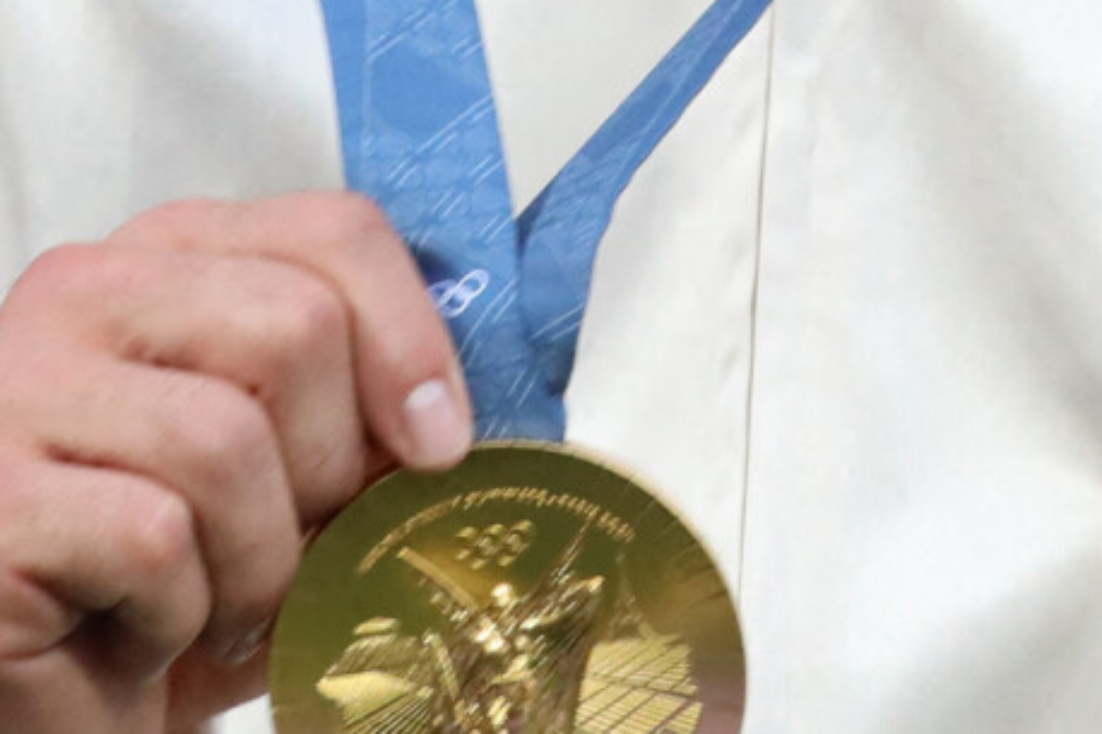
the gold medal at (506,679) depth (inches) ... 17.3
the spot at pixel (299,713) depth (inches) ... 16.8
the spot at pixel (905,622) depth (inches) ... 20.4
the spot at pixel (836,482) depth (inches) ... 20.8
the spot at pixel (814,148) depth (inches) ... 21.0
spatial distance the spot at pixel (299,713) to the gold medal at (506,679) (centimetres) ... 3.8
